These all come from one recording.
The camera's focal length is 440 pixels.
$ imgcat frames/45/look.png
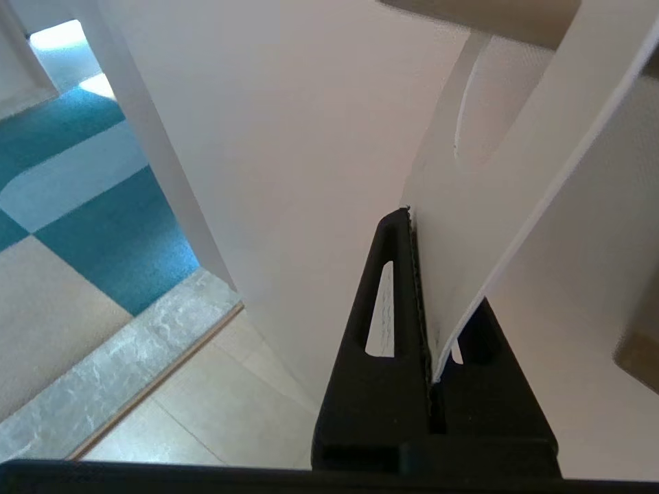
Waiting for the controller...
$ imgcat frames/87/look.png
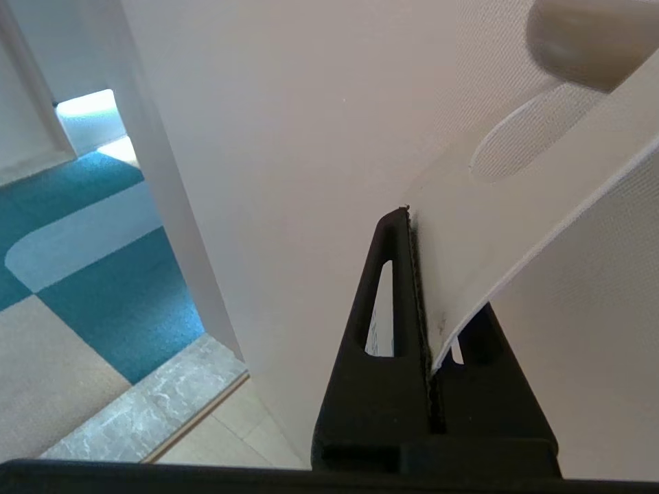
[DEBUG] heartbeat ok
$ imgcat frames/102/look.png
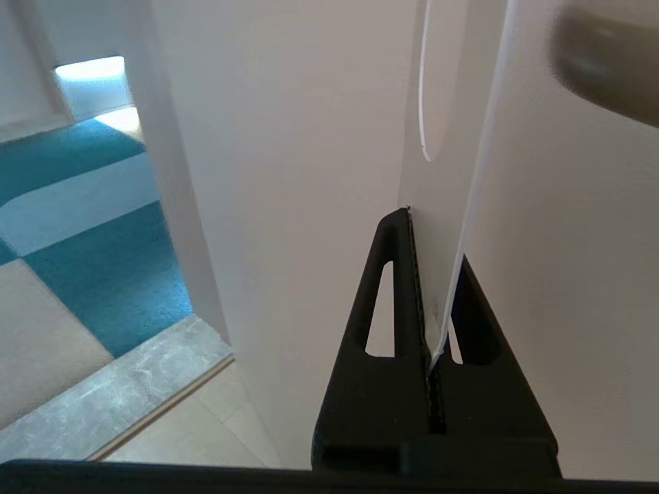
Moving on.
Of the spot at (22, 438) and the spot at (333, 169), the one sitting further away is the spot at (22, 438).
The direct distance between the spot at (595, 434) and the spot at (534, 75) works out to 0.6 feet.
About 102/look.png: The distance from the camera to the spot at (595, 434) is 0.7 feet.
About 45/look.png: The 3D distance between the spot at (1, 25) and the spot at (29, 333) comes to 6.3 feet.
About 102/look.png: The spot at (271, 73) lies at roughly 1.3 feet from the camera.
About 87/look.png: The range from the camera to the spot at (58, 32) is 8.4 feet.
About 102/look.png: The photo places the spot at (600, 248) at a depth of 0.6 feet.
